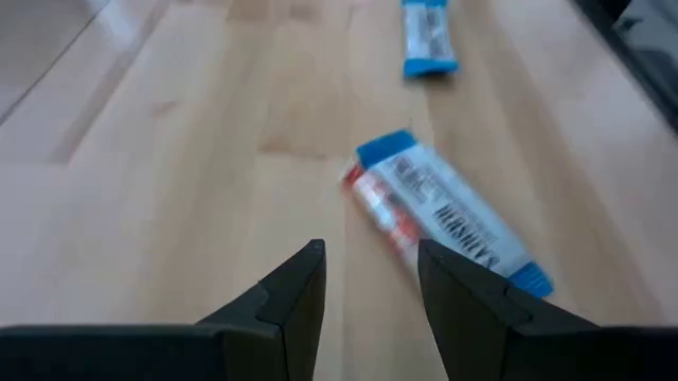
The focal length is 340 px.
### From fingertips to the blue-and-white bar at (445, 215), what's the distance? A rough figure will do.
approx. 5cm

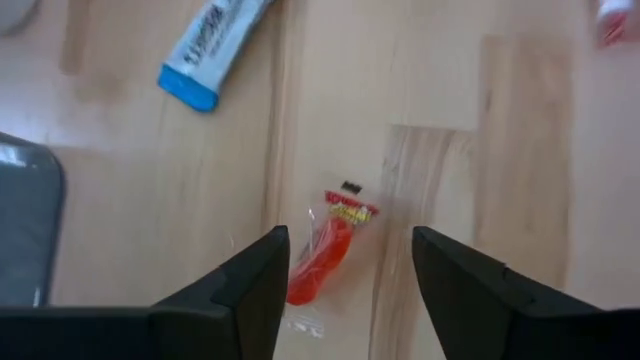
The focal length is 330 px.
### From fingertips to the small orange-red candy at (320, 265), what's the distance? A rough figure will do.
approx. 5cm

